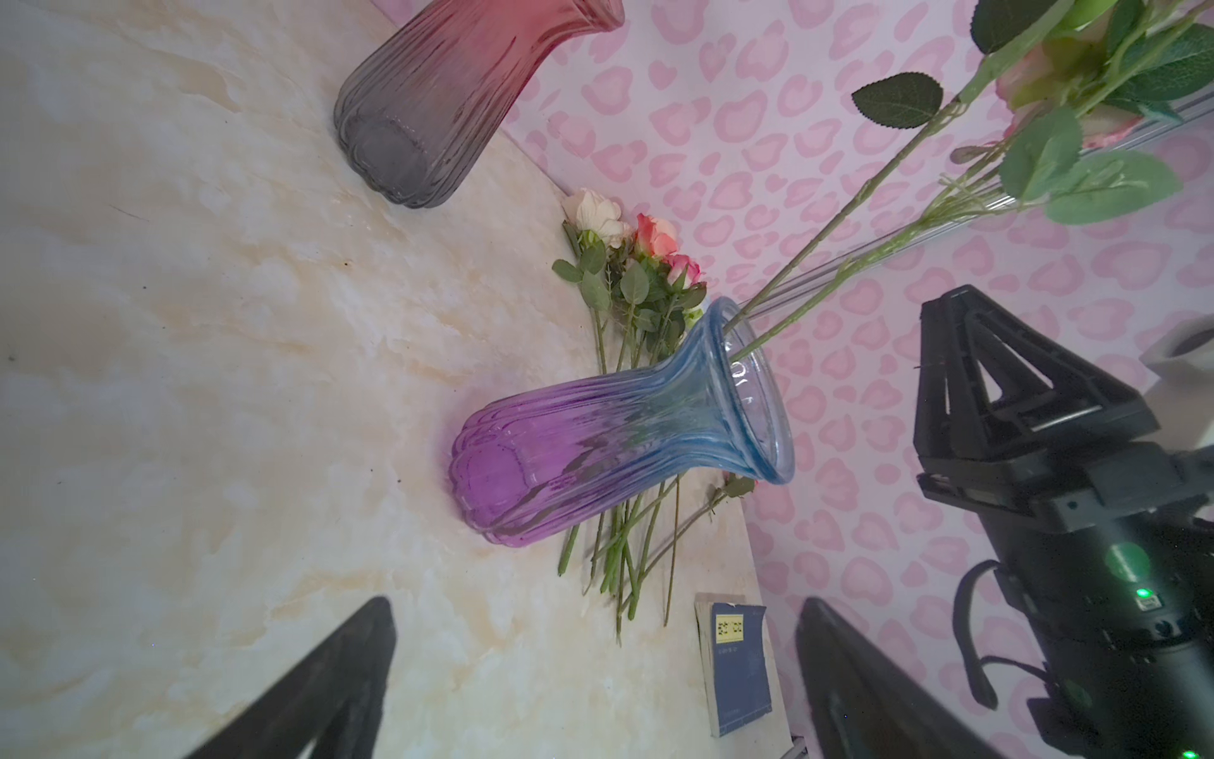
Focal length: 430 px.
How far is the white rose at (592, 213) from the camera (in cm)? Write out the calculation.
Real size ≈ 9.9 cm
Edge pixels: (565, 198), (628, 233)
Size in the image = √((628 - 565)² + (233 - 198)²) = 72 px
Distance from the camera = focal length · real size / size in the image = 430 · 9.9 / 72 = 59.1 cm
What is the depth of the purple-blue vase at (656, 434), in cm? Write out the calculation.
Real size ≈ 22.5 cm
Edge pixels: (467, 522), (774, 380)
Size in the image = √((774 - 467)² + (522 - 380)²) = 338 px
Distance from the camera = focal length · real size / size in the image = 430 · 22.5 / 338 = 28.6 cm
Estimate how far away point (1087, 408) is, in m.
0.188
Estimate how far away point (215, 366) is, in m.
0.225
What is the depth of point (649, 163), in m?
0.641
